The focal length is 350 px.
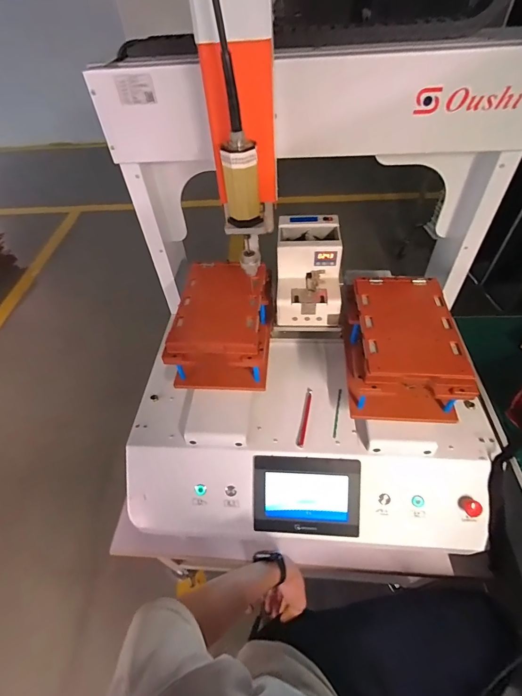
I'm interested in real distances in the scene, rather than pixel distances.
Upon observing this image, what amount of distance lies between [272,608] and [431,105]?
0.885 meters

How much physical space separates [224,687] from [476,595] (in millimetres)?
648

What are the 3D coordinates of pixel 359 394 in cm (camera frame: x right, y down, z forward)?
(18.9, 8.9, 66.8)

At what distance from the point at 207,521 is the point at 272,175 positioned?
641mm

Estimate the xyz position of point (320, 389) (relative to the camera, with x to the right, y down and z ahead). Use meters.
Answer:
(0.127, 0.088, 0.746)

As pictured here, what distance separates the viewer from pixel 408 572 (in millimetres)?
687

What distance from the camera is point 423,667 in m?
0.549

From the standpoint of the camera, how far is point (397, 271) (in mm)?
2256

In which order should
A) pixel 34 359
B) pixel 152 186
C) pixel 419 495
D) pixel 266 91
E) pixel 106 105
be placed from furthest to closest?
1. pixel 34 359
2. pixel 152 186
3. pixel 419 495
4. pixel 106 105
5. pixel 266 91

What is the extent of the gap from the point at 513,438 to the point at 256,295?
1.746 feet

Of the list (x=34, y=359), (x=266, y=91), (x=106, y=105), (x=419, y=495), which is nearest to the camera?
(x=266, y=91)

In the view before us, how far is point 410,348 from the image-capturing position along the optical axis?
597 millimetres

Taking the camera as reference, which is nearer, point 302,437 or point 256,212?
point 256,212

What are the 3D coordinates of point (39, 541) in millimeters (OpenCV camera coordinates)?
(-810, 709, 1277)

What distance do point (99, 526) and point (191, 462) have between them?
968 mm

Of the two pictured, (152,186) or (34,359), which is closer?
(152,186)

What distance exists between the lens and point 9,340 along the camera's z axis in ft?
6.120

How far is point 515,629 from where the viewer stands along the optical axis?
0.588 meters

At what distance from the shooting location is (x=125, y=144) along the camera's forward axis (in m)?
0.609

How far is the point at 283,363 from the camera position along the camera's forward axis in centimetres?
77.7

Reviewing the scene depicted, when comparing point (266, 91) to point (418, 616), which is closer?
point (266, 91)

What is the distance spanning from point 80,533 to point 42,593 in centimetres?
19.8

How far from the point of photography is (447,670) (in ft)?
1.789
